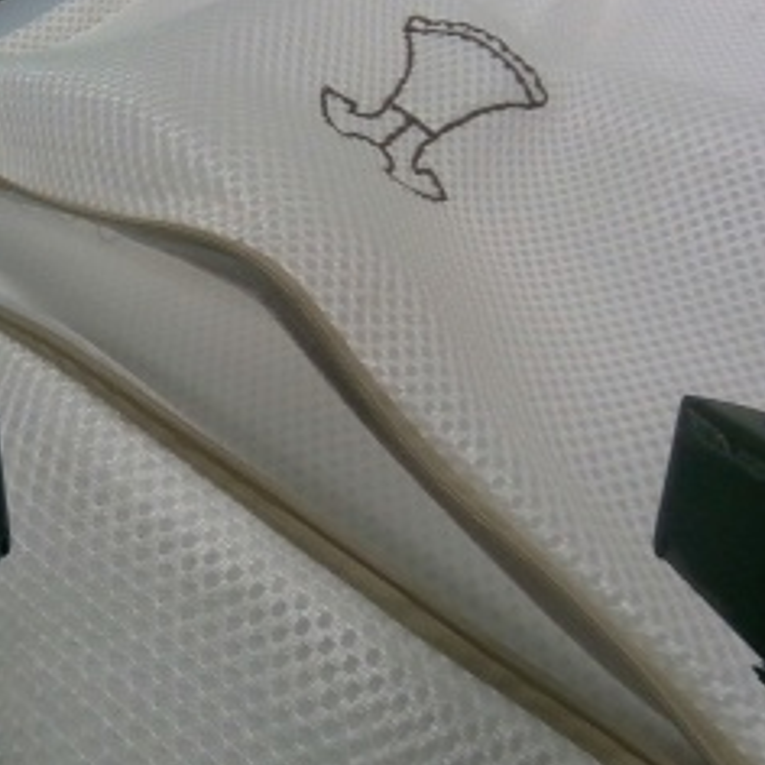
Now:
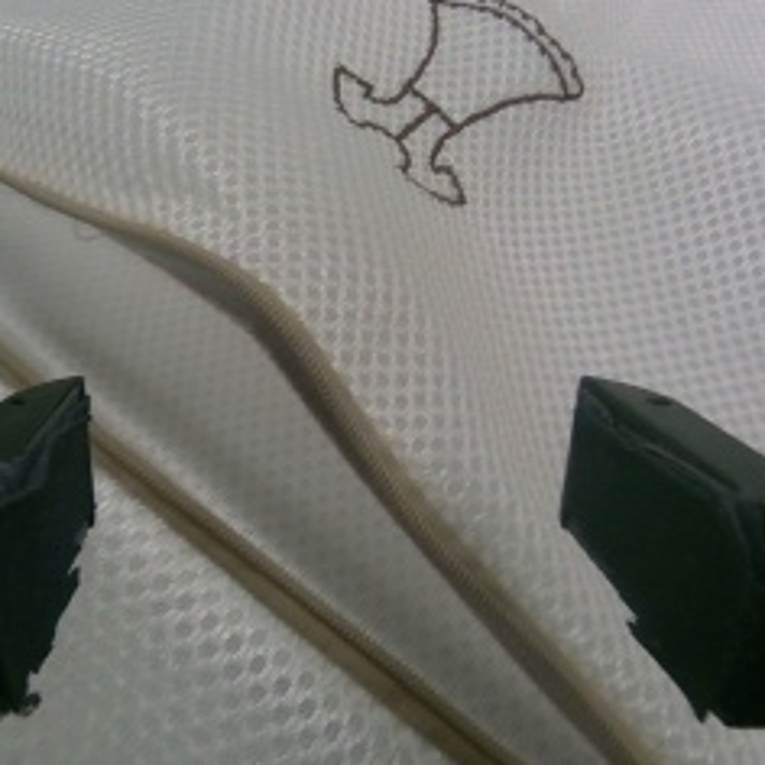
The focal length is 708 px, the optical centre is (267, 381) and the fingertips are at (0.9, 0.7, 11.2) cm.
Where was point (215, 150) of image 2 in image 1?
[220, 154]
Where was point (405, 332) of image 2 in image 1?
[394, 296]
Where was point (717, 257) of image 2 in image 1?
[698, 241]
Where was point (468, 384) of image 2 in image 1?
[455, 343]
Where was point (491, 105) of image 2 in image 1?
[463, 115]
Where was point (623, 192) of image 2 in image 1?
[591, 185]
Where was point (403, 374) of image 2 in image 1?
[394, 331]
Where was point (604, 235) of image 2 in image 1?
[576, 222]
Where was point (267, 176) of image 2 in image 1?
[266, 173]
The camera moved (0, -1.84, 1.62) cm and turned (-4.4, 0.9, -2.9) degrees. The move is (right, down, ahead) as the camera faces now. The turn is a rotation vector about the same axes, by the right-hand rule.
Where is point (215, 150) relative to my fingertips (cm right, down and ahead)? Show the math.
Same point in image 1: (220, 154)
Lens distortion: small
Corrected for the turn = (220, 154) rotated by (4.4, -0.9, 2.9) degrees = (221, 90)
Disparity in y = 90 − 150 = -60 px
Pixels from centre = 90 − 381 = -291 px
Depth = (focal length × move down − pixels from centre × move ahead) / disparity = (708 × (-1.84) − (-291) × 1.62) / (-60) = (-1302.72 − (-471.42)) / (-60) = -831.3 / (-60) = 13.9 cm
Right of the camera = (x − centre x) × depth / focal length = (215 − 267) × 13.9 / 708 = -1.0 cm
Down from the camera = (y − centre y) × depth / focal length = (150 − 381) × 13.9 / 708 = -4.5 cm
Offset = (right, down, depth) − fingertips = (-1.0, -4.5, 13.9) − (0.9, 0.7, 11.2) = (-1.9, -5.2, 2.7) cm
Between the fingers? no
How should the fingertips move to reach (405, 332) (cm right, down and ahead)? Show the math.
Same point in image 1: (394, 296)
Lens distortion: small
Corrected for the turn = (394, 296) rotated by (4.4, -0.9, 2.9) degrees = (390, 247)
Disparity in y = 247 − 332 = -85 px
Pixels from centre = 247 − 381 = -134 px
Depth = (focal length × move down − pixels from centre × move ahead) / disparity = (708 × (-1.84) − (-134) × 1.62) / (-85) = (-1302.72 − (-217.08)) / (-85) = -1085.64 / (-85) = 12.8 cm
Right of the camera = (x − centre x) × depth / focal length = (405 − 267) × 12.8 / 708 = 2.5 cm
Down from the camera = (y − centre y) × depth / focal length = (332 − 381) × 12.8 / 708 = -0.9 cm
Offset = (right, down, depth) − fingertips = (2.5, -0.9, 12.8) − (0.9, 0.7, 11.2) = (1.6, -1.6, 1.6) cm
Between the fingers? no
